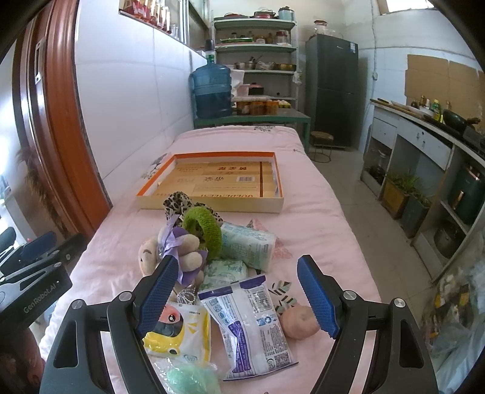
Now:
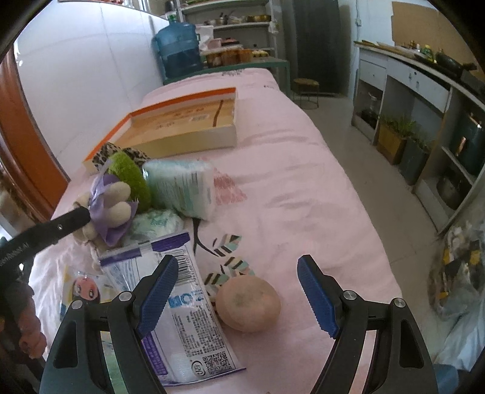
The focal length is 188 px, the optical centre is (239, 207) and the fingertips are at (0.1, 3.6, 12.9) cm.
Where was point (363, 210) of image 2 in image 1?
[366, 266]
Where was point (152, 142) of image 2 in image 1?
[211, 197]
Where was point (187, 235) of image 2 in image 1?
[263, 277]
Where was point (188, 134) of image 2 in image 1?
[243, 198]
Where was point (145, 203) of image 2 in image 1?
[216, 253]
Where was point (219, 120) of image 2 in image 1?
[265, 187]
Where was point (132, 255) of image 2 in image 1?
[226, 291]
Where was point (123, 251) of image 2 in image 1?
[217, 288]
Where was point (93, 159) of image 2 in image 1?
[164, 202]
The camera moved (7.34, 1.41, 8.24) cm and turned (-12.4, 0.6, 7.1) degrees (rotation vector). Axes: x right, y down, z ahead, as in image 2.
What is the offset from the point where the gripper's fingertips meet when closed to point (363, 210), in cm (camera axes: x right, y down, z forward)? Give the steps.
Same point in image 1: (366, 266)
Lens distortion: too large to triangulate
Depth by eye ≈ 16.6 cm
Right of the camera ≈ 13.0 cm
Down from the camera ≈ 0.3 cm
Offset = (right, down, depth) − fingertips = (13.0, 0.3, 16.6) − (0.1, 3.6, 12.9) = (12.9, -3.3, 3.7) cm
Would the fingertips close on that exact spot? no
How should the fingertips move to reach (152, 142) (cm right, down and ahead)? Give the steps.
Same point in image 1: (211, 197)
Lens distortion: too large to triangulate
Depth by eye ≈ 24.5 cm
Right of the camera ≈ -13.0 cm
Down from the camera ≈ -9.7 cm
Offset = (right, down, depth) − fingertips = (-13.0, -9.7, 24.5) − (0.1, 3.6, 12.9) = (-13.1, -13.3, 11.6) cm
Would the fingertips close on that exact spot? no
